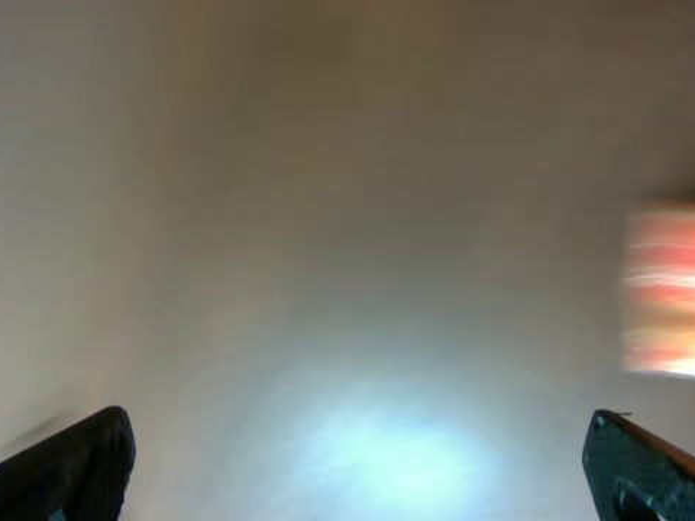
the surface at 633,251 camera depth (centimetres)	16
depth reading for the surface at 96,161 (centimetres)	33
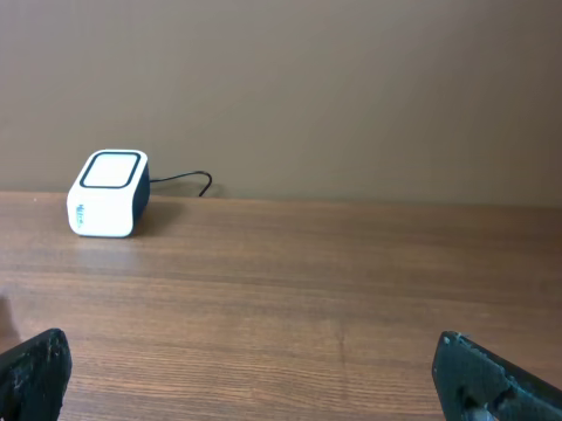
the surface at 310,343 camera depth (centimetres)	35
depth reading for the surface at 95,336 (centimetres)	34
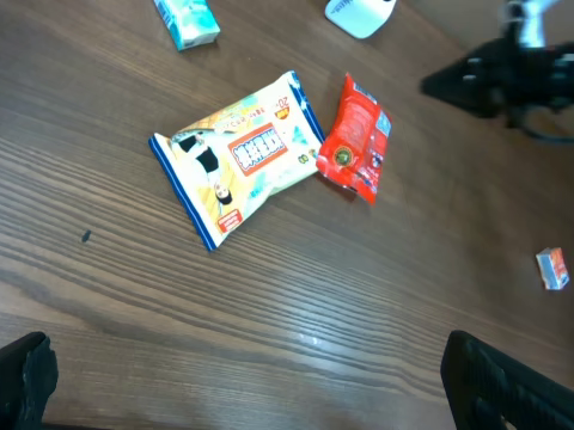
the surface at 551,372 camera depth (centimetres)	78
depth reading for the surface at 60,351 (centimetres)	33
